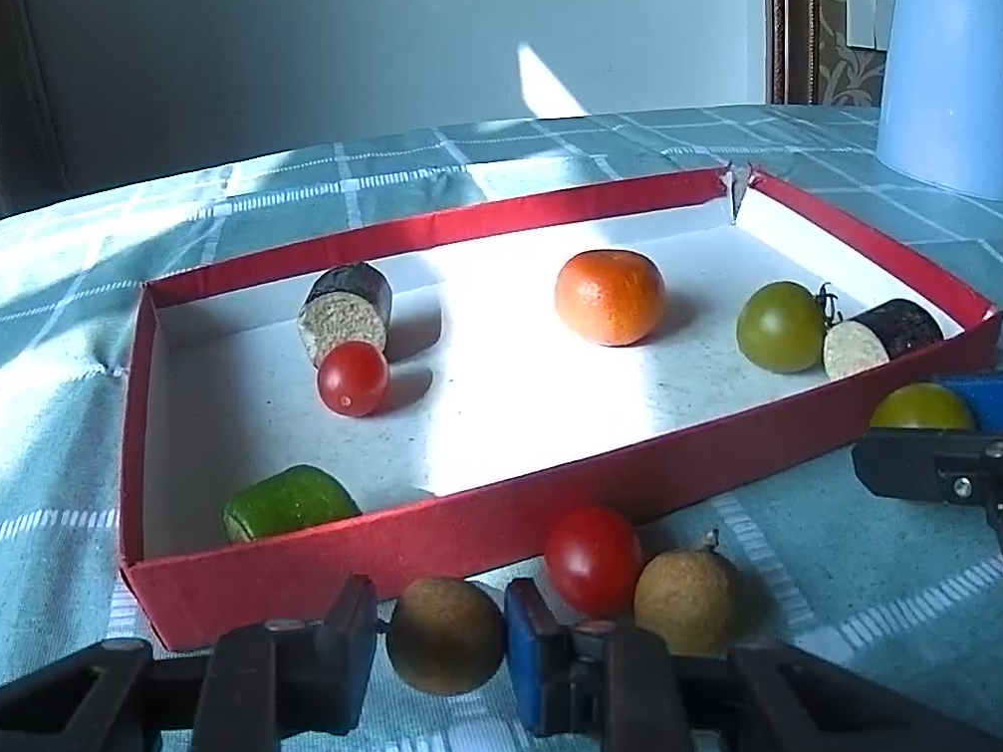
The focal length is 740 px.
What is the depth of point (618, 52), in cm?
102.8
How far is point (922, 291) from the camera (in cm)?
27.0
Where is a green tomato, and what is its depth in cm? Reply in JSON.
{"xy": [782, 319], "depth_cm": 24.9}
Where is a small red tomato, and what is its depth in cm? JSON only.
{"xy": [351, 377], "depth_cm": 25.0}
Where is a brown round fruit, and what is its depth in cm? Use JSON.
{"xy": [444, 637], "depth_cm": 13.6}
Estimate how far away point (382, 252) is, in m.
0.336
